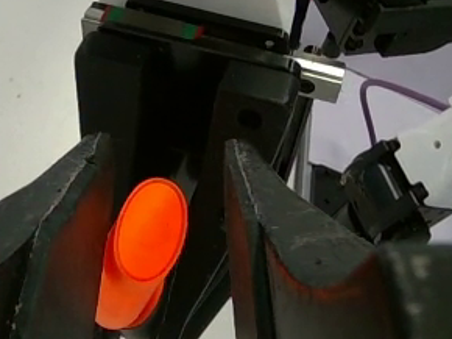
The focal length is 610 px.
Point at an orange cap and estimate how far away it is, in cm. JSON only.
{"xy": [147, 236], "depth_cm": 13.9}
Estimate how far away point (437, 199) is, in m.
0.497
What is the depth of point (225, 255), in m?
0.184
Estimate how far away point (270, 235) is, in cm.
8.6
